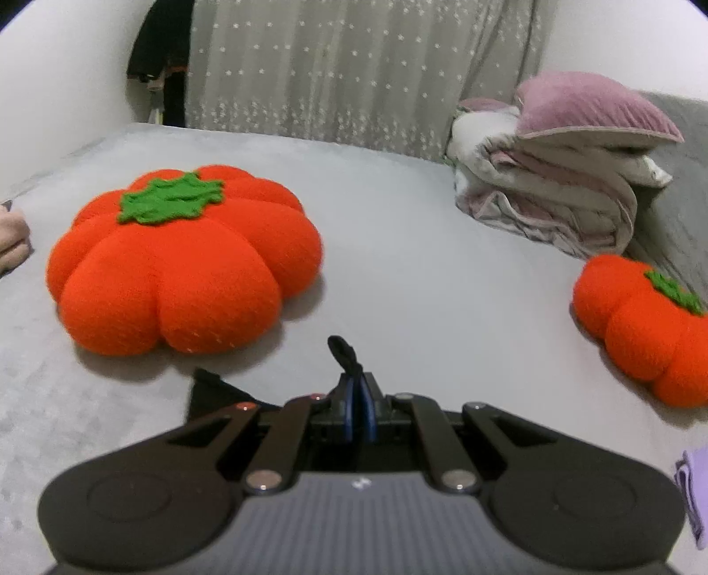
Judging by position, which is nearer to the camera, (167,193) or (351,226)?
(167,193)

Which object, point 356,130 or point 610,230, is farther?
point 356,130

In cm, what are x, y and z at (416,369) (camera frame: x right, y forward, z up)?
(6.2, 36.1, -7.2)

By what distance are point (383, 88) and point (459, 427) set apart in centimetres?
225.2

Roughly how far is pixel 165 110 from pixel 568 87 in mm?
2501

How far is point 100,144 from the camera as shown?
2.972 feet

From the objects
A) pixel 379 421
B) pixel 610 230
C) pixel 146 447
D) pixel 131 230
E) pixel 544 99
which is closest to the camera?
pixel 146 447

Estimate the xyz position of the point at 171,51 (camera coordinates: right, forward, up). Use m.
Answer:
(-1.247, 1.412, 1.663)

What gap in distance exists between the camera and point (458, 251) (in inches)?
24.17

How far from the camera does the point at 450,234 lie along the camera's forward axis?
26.33 inches

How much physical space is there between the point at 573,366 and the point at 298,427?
456 millimetres

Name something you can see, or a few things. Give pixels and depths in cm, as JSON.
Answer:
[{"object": "grey bed", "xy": [398, 230], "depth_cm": 63.5}]

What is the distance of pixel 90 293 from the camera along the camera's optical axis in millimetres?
243

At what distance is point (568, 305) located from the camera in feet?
1.74

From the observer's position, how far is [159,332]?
0.28m

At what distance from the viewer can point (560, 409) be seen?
33.8cm

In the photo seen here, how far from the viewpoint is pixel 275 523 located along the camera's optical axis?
49 millimetres

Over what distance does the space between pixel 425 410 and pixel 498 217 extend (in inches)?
30.60
